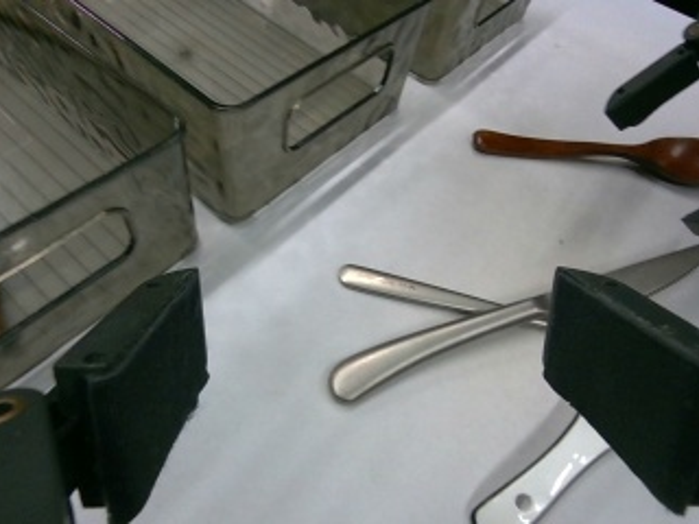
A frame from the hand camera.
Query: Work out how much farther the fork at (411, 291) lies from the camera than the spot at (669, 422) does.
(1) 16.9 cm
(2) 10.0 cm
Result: (1)
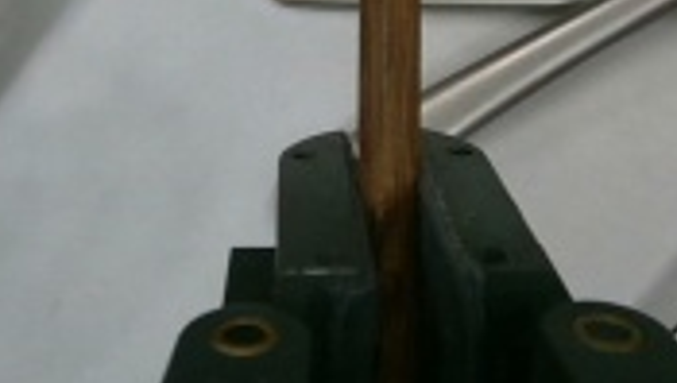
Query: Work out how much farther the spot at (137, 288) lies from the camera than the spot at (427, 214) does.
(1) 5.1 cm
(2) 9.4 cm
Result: (2)
